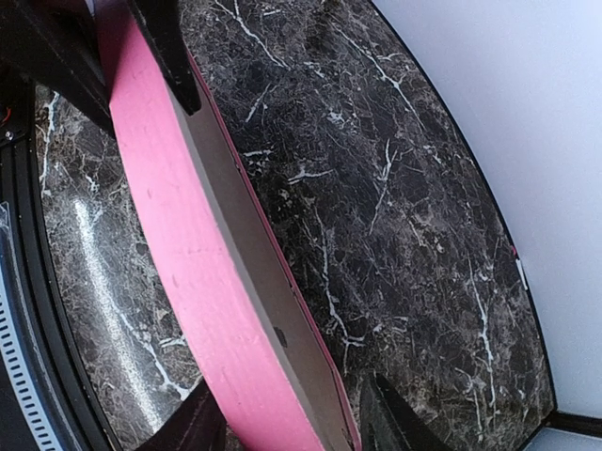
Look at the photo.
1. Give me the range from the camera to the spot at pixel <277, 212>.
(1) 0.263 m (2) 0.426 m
2
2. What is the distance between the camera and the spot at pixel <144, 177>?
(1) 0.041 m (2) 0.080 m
2
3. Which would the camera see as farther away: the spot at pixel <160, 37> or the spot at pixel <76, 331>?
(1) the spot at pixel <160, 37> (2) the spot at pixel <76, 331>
2
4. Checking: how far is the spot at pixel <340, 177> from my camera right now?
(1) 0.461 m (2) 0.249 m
1
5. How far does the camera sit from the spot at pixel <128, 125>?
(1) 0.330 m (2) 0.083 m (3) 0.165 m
2
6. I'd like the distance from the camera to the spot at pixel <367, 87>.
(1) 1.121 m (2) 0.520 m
2
